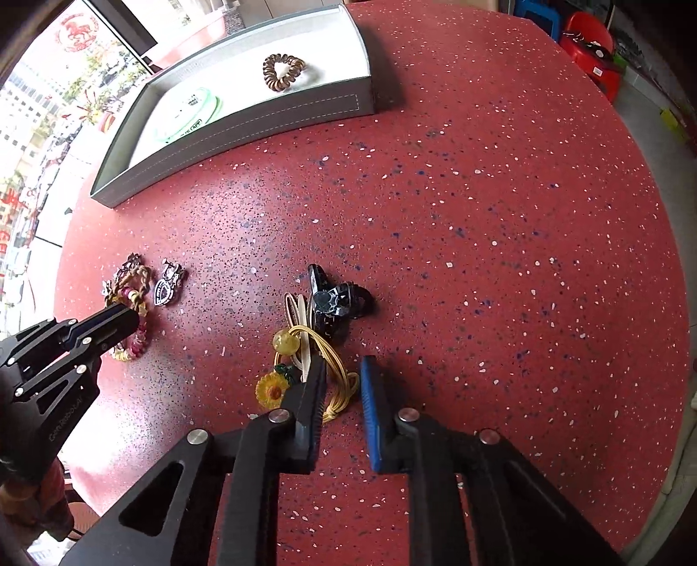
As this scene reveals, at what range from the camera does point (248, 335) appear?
0.481 feet

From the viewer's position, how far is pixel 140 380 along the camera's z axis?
0.518 feet

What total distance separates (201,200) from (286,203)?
0.245 feet

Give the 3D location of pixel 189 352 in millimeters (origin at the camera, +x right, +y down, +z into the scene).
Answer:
(-99, 36, 153)

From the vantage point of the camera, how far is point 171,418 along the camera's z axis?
0.484 feet

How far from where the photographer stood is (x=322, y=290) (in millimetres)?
128

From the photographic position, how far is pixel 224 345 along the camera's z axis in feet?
0.487

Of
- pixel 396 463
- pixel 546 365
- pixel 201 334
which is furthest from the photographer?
pixel 201 334

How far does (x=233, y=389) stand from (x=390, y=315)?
100 mm

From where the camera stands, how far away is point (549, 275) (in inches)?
4.76

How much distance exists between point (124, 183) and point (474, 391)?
31.8 centimetres

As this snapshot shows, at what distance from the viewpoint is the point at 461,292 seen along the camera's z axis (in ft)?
0.425

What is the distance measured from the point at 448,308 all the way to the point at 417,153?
0.099 meters

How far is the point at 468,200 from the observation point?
13.7cm

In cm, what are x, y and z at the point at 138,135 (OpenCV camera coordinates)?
(-25.9, -20.7, 22.0)

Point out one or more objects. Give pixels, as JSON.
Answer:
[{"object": "yellow cord", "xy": [343, 392]}]

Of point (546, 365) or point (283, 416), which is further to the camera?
point (546, 365)

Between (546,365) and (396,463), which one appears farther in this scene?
(546,365)
